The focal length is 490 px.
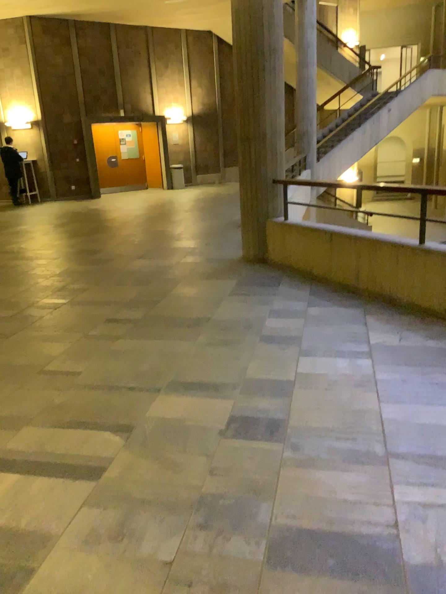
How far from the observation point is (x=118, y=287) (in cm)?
490

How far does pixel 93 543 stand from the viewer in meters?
1.78

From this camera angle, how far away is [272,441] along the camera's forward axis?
7.66 ft

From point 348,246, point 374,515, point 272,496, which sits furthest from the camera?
point 348,246

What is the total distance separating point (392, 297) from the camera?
13.4 ft

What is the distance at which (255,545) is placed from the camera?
5.66 feet

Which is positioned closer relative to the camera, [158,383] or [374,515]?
[374,515]

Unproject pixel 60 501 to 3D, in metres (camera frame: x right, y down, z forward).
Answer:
(-0.66, 0.86, 2.01)

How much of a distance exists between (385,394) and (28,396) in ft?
6.69

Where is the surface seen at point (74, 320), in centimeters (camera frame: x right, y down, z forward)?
(-123, 25, 411)

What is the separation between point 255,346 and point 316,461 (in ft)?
4.42

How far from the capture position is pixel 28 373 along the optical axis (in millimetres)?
3209

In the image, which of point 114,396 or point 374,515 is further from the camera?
point 114,396

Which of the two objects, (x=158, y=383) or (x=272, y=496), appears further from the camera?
(x=158, y=383)

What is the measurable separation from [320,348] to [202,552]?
6.06ft

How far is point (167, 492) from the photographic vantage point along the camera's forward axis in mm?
2029

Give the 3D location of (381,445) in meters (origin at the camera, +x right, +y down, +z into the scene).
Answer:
(0.72, 0.70, 2.23)

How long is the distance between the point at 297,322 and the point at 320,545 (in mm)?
2213

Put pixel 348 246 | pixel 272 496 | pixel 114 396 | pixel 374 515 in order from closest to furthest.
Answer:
pixel 374 515 → pixel 272 496 → pixel 114 396 → pixel 348 246

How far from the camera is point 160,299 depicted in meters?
4.51

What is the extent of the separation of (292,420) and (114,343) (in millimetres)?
1614

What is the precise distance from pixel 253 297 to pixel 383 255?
118 centimetres

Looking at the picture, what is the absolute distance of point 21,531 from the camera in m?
1.86
